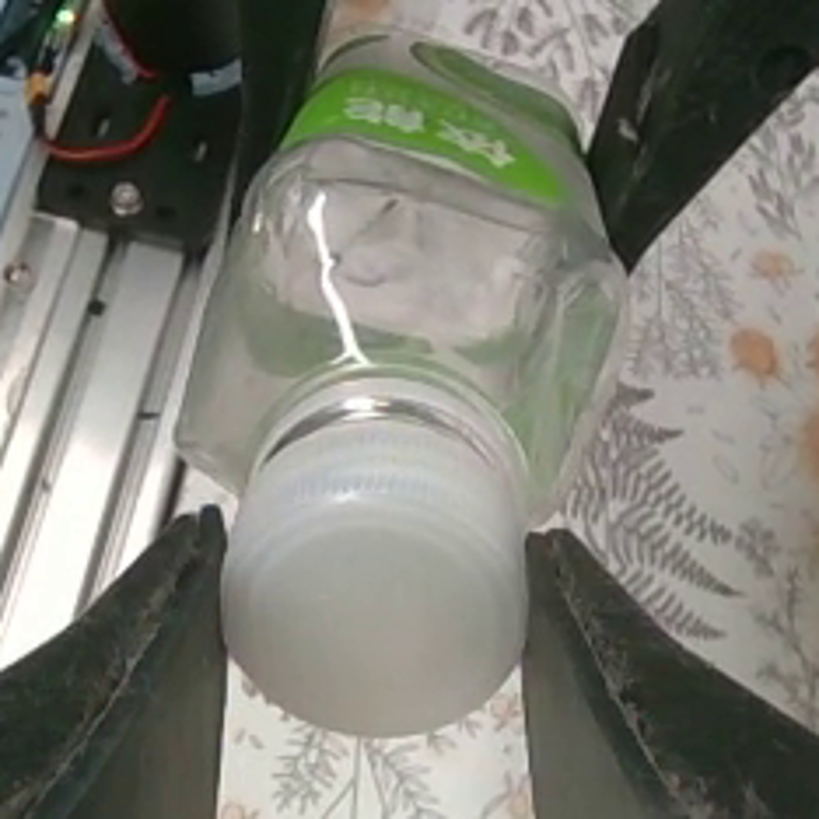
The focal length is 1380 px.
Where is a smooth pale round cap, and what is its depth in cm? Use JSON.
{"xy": [376, 579], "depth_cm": 13.9}
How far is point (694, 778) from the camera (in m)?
0.080
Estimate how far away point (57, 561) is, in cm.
47.7
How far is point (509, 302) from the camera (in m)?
0.184
